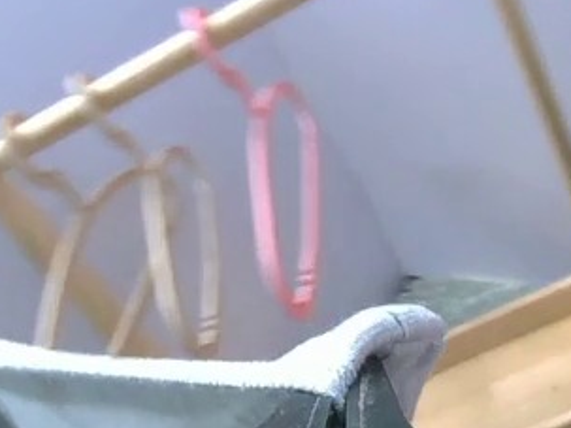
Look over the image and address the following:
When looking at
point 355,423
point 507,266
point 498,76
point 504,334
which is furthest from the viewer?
point 507,266

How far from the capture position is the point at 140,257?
936 mm

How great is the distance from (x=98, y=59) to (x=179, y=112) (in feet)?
0.45

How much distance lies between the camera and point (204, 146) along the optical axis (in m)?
1.02

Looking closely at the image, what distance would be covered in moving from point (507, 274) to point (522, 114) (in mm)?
296

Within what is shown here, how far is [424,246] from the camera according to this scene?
119.5 cm

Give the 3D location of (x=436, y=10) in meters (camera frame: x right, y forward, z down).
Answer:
(0.181, 0.891, -0.242)

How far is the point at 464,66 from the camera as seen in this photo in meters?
0.91

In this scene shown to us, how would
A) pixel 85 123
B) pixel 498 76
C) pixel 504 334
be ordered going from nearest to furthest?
pixel 85 123 < pixel 498 76 < pixel 504 334

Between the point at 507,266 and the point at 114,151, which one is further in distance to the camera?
the point at 507,266

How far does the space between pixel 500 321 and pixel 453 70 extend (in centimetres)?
33.2

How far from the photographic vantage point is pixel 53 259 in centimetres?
80.9

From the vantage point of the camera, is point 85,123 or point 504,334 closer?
point 85,123

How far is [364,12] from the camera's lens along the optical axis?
3.175 feet

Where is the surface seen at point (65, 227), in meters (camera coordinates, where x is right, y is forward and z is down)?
(-0.241, 0.852, 0.016)

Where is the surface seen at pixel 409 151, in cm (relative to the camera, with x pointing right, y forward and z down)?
(18.2, 107.9, -9.0)

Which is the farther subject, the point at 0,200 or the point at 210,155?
the point at 210,155

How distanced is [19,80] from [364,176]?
0.55m

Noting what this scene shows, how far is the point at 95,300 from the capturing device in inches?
34.22

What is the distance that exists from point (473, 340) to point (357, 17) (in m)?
0.45

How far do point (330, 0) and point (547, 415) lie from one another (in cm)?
59.1

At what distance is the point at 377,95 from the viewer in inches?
41.31

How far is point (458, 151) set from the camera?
1.01 meters
